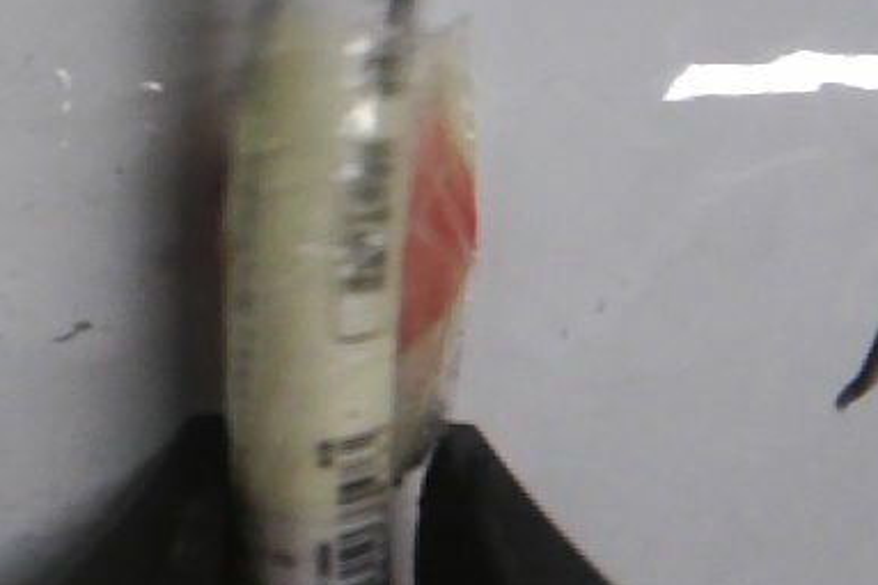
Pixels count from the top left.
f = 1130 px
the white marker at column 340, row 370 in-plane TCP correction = right by 1 millimetre and up by 26 millimetres
